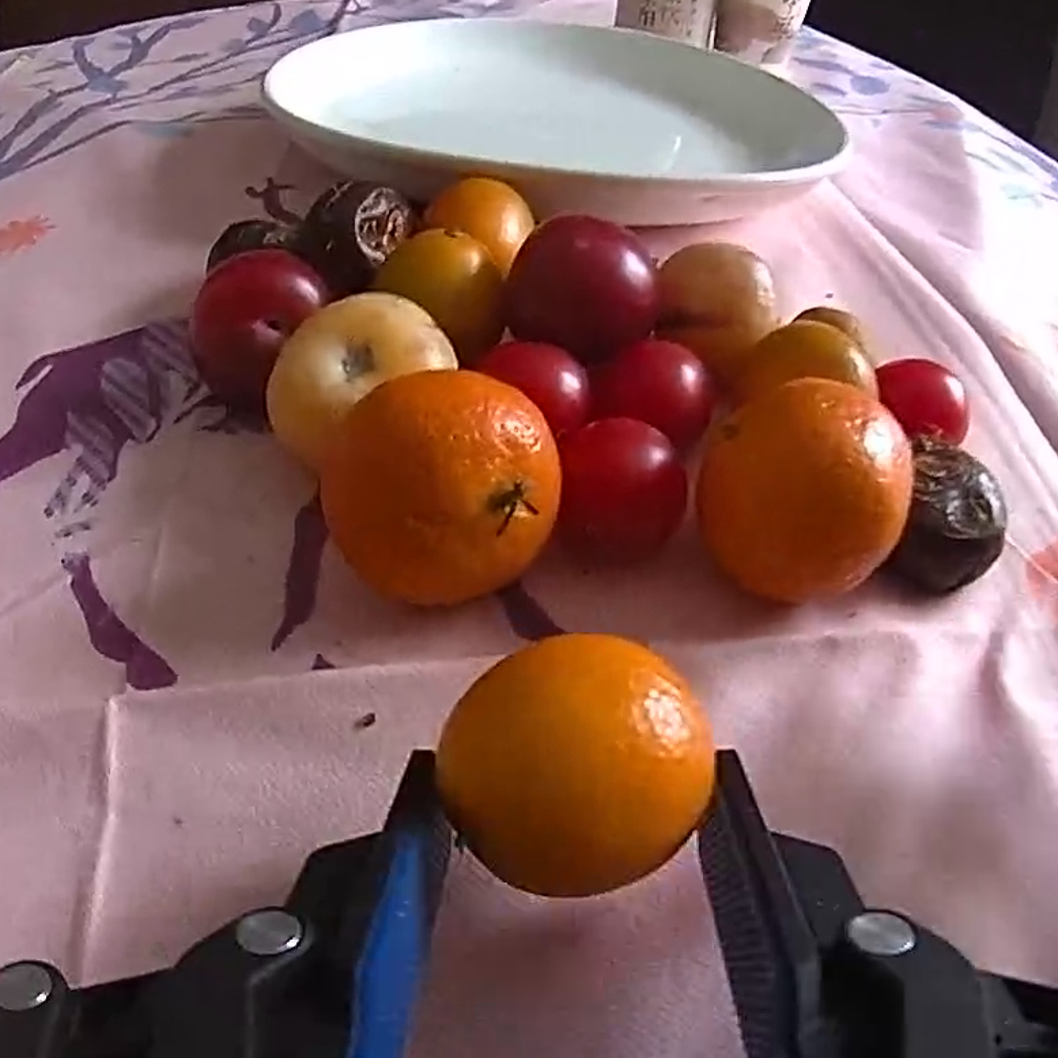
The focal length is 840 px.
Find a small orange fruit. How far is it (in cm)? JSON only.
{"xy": [571, 764], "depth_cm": 10.1}
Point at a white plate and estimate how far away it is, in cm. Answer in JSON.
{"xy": [624, 125], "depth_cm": 36.0}
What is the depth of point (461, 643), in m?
0.162
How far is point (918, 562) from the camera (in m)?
0.177
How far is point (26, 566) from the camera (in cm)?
16.1
